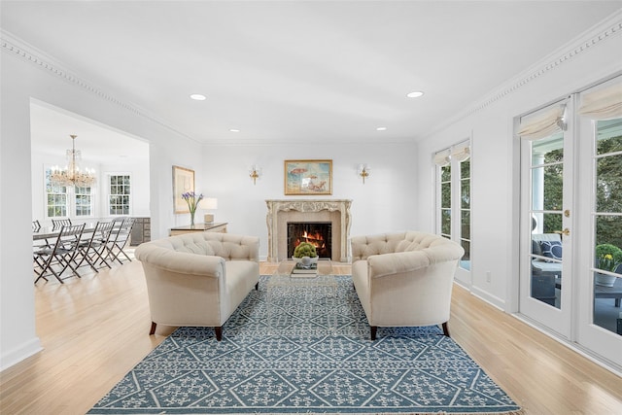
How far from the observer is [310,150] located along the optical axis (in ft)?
21.4

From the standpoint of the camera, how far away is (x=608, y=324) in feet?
7.72

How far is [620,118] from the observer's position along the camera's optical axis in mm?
2256

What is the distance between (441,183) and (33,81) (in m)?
5.44

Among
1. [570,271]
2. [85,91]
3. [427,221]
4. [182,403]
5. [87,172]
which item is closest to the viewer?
[182,403]

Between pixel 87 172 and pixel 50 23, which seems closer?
pixel 50 23

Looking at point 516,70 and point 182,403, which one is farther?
point 516,70

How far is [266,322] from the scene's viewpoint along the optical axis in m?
3.12

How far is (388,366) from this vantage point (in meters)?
2.27

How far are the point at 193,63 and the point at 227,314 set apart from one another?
2.32 m

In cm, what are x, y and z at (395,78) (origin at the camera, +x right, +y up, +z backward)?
(87, 134, -321)

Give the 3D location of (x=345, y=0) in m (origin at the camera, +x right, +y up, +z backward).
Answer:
(0.22, 1.32, -1.97)

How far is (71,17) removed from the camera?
2.15m

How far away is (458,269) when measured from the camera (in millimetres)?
4660

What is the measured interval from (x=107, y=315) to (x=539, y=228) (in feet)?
15.0

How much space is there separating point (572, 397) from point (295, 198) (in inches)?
203

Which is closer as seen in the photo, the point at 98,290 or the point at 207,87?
the point at 207,87

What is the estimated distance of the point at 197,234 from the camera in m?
3.97

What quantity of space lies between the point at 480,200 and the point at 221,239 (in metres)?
3.41

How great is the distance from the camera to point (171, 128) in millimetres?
5172

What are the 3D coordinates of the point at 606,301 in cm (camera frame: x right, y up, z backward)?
(226, -72, -237)

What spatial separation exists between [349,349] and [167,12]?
2.82 m

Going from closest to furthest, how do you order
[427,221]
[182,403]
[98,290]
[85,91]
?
1. [182,403]
2. [85,91]
3. [98,290]
4. [427,221]
